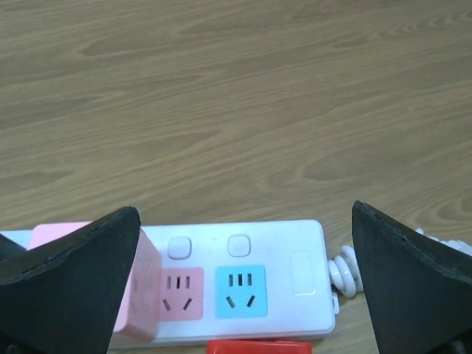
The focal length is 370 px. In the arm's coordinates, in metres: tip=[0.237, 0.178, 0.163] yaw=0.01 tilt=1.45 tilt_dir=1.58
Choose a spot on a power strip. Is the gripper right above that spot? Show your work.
Power strip: pixel (239, 280)
Spot straight below the gripper: (252, 290)
Gap right in the image ≈ -0.008 m
Gap up in the image ≈ 0.007 m
Image right, in the arm's axes = (cos(yaw), sin(yaw)) = (cos(0.01), sin(0.01)) = (1.000, 0.010)
Image up, in the arm's axes = (-sin(yaw), cos(yaw)) = (-0.010, 1.000)
Move = gap right × image right + gap up × image up = -0.008 × (1.000, 0.010) + 0.007 × (-0.010, 1.000) = (-0.008, 0.007) m
New position = tip + move = (0.237, 0.178) + (-0.008, 0.007) = (0.229, 0.185) m
Distance to move = √((-0.008)² + 0.007²) = 0.011 m
Lined up (within 0.02 m)? 0.011 < 0.02, so yes
